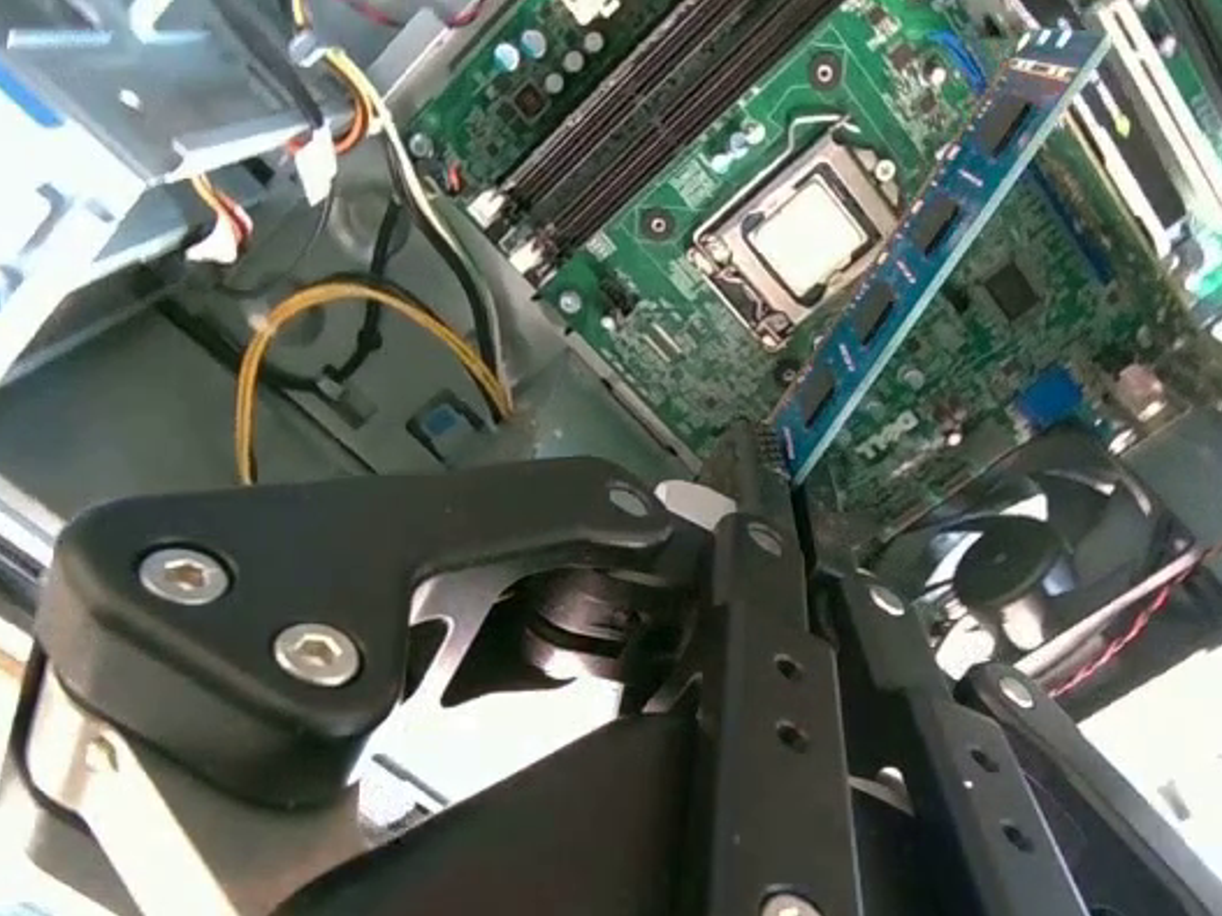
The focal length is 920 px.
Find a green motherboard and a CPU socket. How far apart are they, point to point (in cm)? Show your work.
Green motherboard: at (1060, 284), depth ≈ 34.0 cm
CPU socket: at (791, 242), depth ≈ 32.6 cm
Offset in the image plane ≈ 10.2 cm
Depth offset = 34.0 - 32.6 = 1.4 cm
Straight-line distance = √(offset in the image plane² + depth offset²) = √(10.2² + 1.4²) = 10.3 cm
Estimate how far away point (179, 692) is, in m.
0.069
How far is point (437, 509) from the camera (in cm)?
9.7
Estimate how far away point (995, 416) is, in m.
0.365
